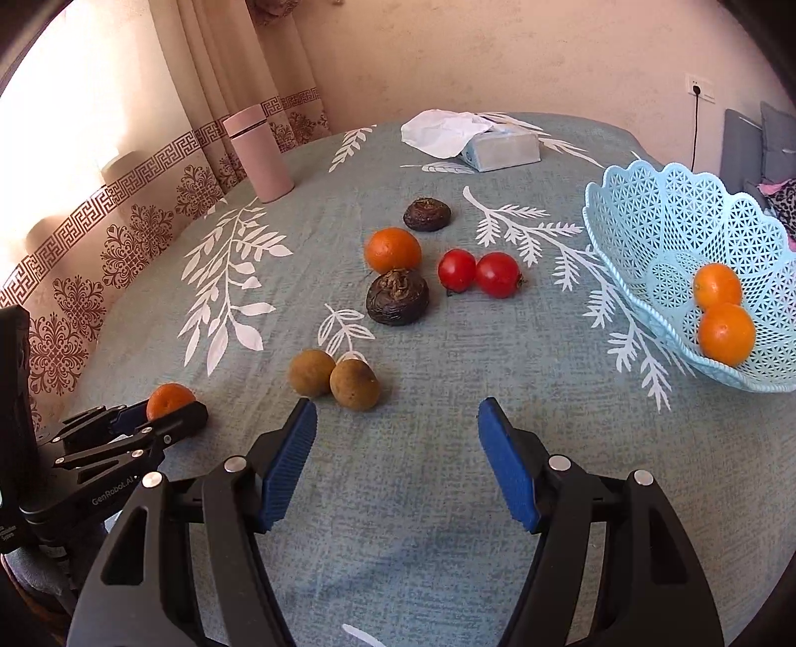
How wide is the brownish-green round fruit at (354,385) from the gripper's point of view?
Options: 13.7 centimetres | 2.4 centimetres | 7.6 centimetres | 4.2 centimetres
2.4 centimetres

Which is closer: the light blue lattice basket, the brownish-green round fruit at (354,385)?
Options: the light blue lattice basket | the brownish-green round fruit
the brownish-green round fruit

